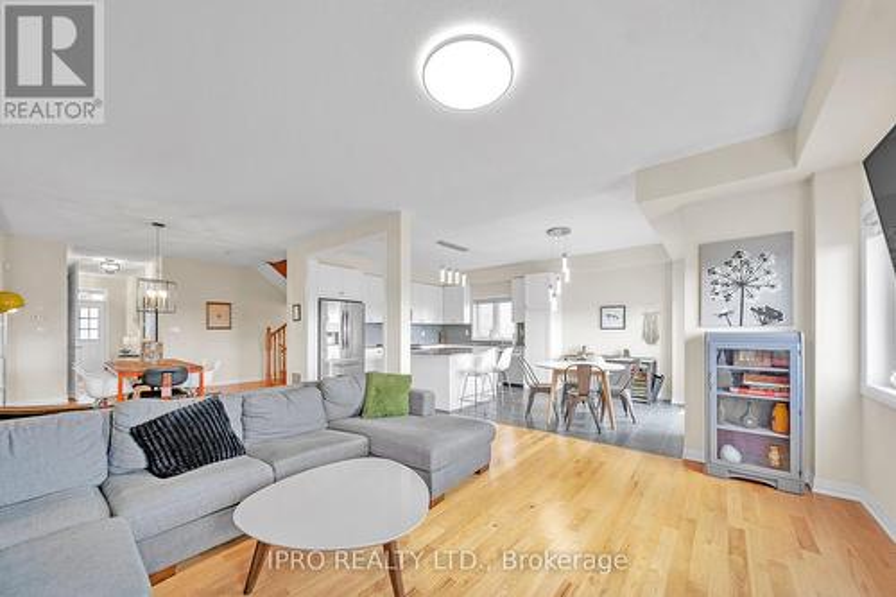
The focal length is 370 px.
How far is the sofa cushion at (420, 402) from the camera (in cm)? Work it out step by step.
Edge pixels: (408, 402), (435, 402)
Real size ≈ 24.8 cm
Apparent size = 435 - 408 = 27 px
Depth = focal length * real size / apparent size = 370 * 24.8 / 27 = 339.9 cm
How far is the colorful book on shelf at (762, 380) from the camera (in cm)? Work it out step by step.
Edge pixels: (741, 379), (789, 382)
Real size ≈ 38.3 cm
Apparent size = sqrt((789 - 741)^2 + (382 - 379)^2) = 48 px
Depth = focal length * real size / apparent size = 370 * 38.3 / 48 = 295.2 cm
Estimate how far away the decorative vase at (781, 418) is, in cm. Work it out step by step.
Edge pixels: (780, 401), (780, 434)
Real size ≈ 25.2 cm
Apparent size = 434 - 401 = 33 px
Depth = focal length * real size / apparent size = 370 * 25.2 / 33 = 282.5 cm
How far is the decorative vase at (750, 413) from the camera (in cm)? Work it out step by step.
Edge pixels: (749, 401), (749, 428)
Real size ≈ 22.5 cm
Apparent size = 428 - 401 = 27 px
Depth = focal length * real size / apparent size = 370 * 22.5 / 27 = 308.3 cm
